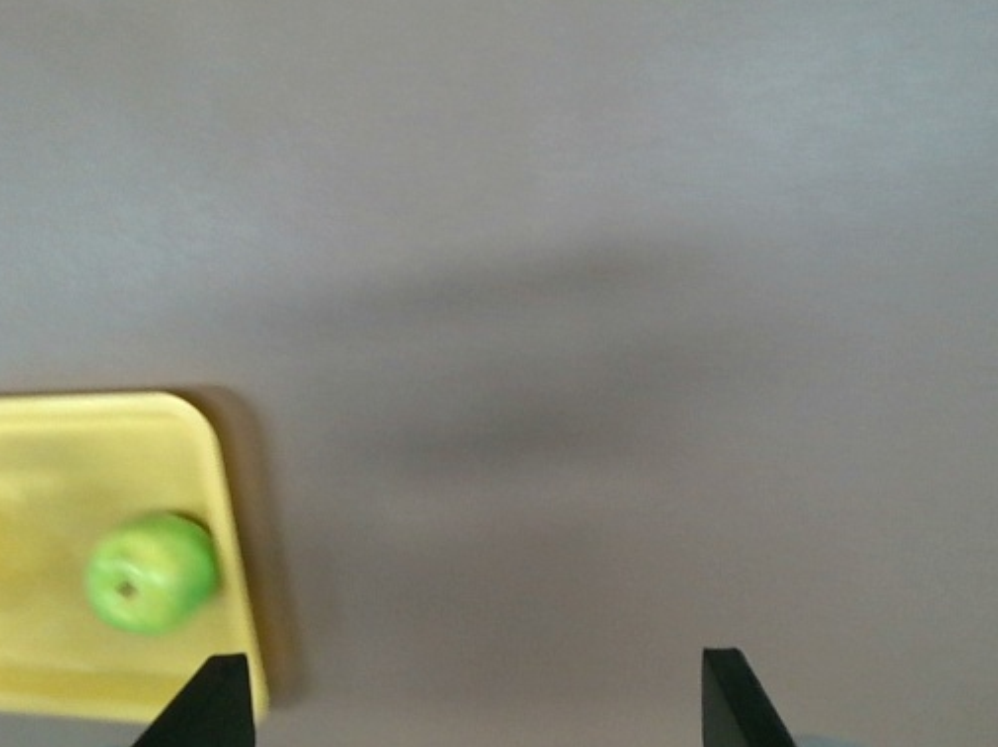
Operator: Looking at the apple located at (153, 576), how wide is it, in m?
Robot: 0.084 meters, roughly.
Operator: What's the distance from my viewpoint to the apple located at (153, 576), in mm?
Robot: Roughly 511 millimeters from the viewpoint.
